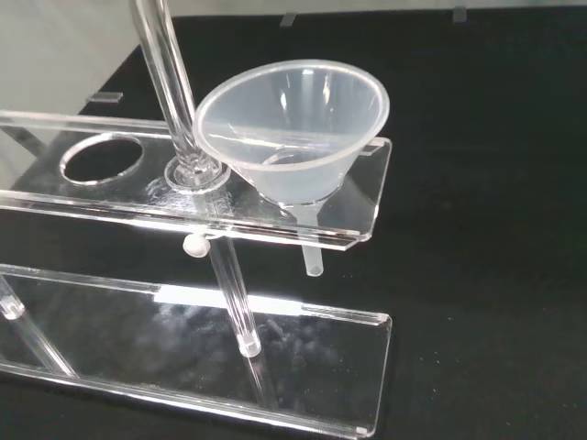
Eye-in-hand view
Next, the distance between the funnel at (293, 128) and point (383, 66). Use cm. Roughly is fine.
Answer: 45
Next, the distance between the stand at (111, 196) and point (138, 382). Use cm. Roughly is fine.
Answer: 18
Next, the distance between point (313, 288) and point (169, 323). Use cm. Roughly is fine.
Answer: 12
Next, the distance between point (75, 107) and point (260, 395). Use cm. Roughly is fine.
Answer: 52
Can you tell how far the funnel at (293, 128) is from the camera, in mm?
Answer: 293
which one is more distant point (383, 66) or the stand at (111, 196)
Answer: point (383, 66)
